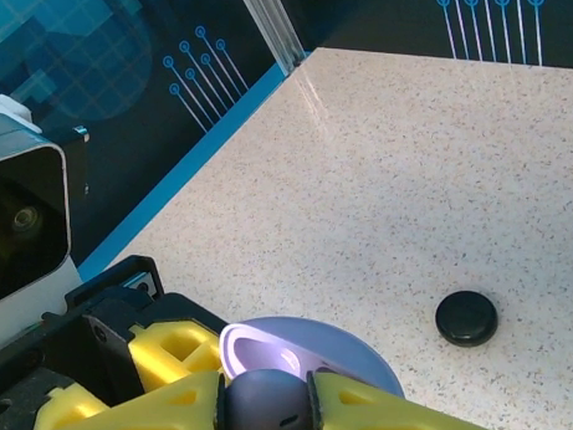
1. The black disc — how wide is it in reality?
4.8 centimeters
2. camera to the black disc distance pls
39.9 centimeters
